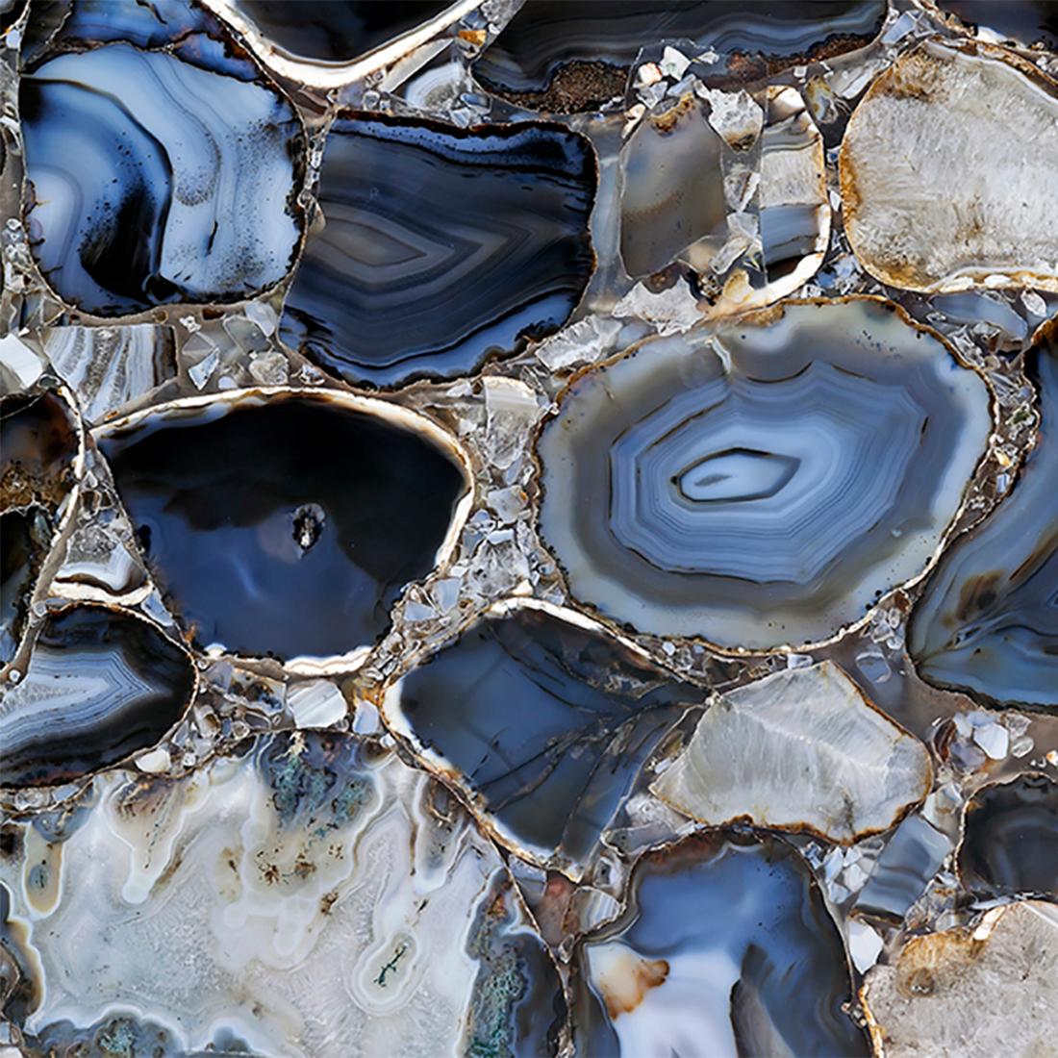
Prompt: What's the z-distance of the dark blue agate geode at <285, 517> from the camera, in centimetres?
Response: roughly 25.6cm

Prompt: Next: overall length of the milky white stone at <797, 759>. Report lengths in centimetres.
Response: roughly 4.3cm

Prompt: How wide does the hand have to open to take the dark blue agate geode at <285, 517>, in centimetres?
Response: roughly 5.5cm

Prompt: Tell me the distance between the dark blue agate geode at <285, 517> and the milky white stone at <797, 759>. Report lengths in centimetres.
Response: roughly 9.7cm

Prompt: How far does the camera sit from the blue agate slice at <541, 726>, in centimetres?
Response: roughly 25.9cm

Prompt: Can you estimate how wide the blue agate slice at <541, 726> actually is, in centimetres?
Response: roughly 4.4cm

